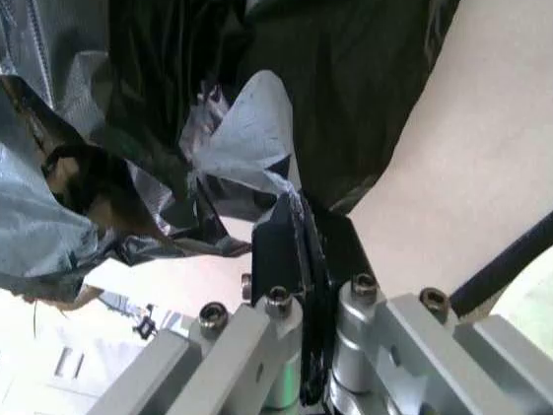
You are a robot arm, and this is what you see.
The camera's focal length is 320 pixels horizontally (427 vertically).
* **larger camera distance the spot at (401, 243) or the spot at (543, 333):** spot at (401, 243)
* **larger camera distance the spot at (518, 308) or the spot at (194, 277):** spot at (194, 277)
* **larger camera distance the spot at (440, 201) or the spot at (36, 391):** spot at (36, 391)
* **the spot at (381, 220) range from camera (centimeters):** 49
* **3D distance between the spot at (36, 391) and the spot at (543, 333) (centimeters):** 124
